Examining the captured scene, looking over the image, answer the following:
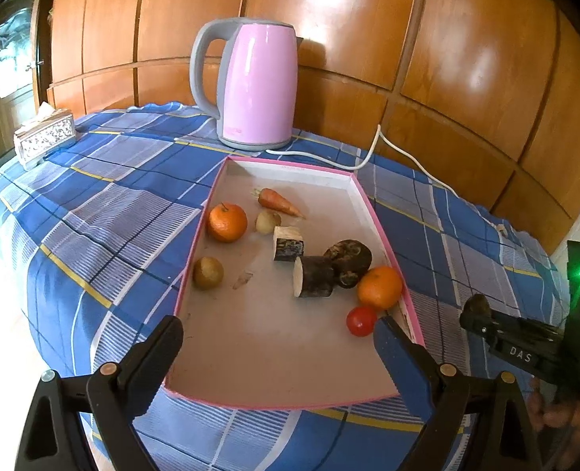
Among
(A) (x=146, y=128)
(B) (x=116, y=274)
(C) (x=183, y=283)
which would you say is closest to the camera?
(C) (x=183, y=283)

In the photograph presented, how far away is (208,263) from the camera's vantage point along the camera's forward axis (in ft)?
0.602

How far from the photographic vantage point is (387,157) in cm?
52.1

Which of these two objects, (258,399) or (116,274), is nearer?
(258,399)

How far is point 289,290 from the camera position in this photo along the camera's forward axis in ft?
0.686

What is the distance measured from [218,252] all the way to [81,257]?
15.3cm

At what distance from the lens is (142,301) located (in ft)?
0.558

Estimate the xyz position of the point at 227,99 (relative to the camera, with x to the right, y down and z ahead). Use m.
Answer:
(-0.100, -0.230, 0.353)

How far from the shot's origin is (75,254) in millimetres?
184

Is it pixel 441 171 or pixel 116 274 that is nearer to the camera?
pixel 116 274

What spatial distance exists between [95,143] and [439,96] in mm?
771

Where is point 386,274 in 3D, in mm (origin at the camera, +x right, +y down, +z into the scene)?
(83, 33, 197)

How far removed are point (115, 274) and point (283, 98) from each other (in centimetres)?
36.1

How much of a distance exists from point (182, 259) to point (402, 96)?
0.530m

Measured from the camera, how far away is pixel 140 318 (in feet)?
0.523

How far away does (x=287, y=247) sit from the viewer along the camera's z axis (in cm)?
21.1

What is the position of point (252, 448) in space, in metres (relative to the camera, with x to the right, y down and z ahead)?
(-0.024, 0.147, 0.119)

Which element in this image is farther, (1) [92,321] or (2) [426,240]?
(2) [426,240]

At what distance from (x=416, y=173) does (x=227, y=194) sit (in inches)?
16.24

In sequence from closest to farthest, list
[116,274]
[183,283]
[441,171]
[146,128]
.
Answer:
[183,283], [116,274], [146,128], [441,171]

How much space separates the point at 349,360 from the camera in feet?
0.554

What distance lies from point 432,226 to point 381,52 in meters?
0.376

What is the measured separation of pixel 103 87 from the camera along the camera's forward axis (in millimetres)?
575
